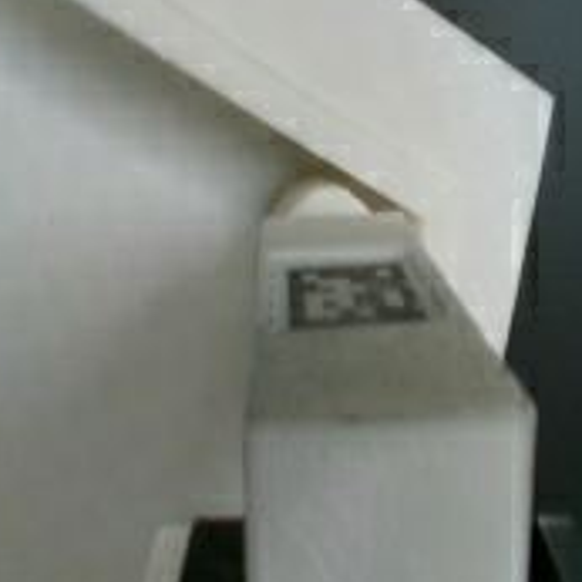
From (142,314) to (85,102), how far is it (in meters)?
0.034

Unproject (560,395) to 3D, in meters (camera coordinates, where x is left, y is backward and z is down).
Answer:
(-0.086, -0.165, 0.019)

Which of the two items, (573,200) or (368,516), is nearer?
(368,516)

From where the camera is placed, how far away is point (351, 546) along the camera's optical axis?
6.7 cm

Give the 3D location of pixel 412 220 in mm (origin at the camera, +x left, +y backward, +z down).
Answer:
(-29, -125, -9)

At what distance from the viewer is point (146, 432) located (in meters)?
0.152

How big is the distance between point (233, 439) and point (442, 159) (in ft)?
0.240

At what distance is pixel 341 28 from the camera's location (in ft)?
0.388

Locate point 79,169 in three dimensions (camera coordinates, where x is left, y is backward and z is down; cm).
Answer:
(5.5, -14.3, -1.8)

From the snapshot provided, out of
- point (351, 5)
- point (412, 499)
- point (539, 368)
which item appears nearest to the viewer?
point (412, 499)

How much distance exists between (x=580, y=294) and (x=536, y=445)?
30 millimetres

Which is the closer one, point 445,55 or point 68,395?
point 445,55

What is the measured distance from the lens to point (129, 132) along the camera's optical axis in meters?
0.143

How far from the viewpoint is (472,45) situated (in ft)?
0.400

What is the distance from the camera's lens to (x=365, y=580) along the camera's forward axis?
0.222ft

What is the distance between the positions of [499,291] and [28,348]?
0.122m

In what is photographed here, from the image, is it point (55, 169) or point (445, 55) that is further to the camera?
point (55, 169)

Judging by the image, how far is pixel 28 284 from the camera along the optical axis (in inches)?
5.69

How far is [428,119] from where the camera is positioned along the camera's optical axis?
0.123 metres

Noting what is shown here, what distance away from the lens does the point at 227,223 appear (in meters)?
0.147

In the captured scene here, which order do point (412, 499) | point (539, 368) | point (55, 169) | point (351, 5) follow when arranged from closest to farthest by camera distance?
1. point (412, 499)
2. point (351, 5)
3. point (55, 169)
4. point (539, 368)

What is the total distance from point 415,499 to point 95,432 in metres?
0.109

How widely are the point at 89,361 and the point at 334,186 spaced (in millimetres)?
73
